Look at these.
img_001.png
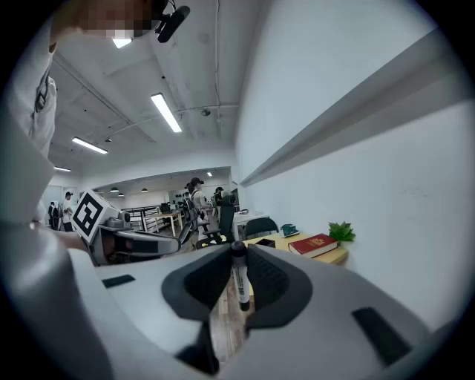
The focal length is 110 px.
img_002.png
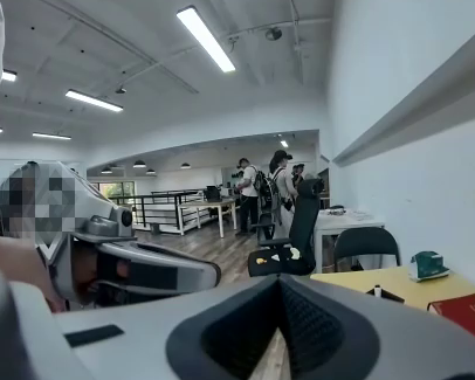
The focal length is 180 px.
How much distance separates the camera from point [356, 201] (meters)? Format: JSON {"value_m": 1.90}
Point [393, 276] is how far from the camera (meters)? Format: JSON {"value_m": 0.49}
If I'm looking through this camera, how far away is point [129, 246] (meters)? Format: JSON {"value_m": 0.16}
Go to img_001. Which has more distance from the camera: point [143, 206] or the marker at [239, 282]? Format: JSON {"value": "point [143, 206]"}
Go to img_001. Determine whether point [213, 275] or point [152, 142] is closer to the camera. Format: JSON {"value": "point [213, 275]"}
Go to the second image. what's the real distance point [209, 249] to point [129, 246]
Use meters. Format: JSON {"value_m": 3.34}
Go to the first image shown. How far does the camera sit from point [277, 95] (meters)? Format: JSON {"value_m": 0.75}
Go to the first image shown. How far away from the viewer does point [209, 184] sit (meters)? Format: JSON {"value_m": 5.09}
